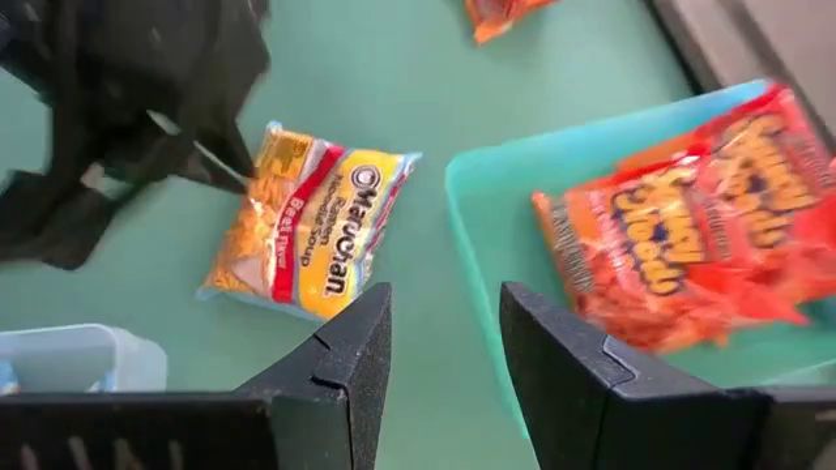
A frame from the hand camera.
Taking the teal bin at (776, 353) as the starting point, is the packet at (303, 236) up or down in the frame? Up
From the camera's view, to reach the packet, which way must the teal bin at (776, 353) travel horizontally? Left
Would the gripper fingertips undershoot the teal bin at (776, 353) given a forward move of 10 cm? Yes
Is it true that advancing the gripper 30 cm would make its fingertips overshoot the packet? Yes
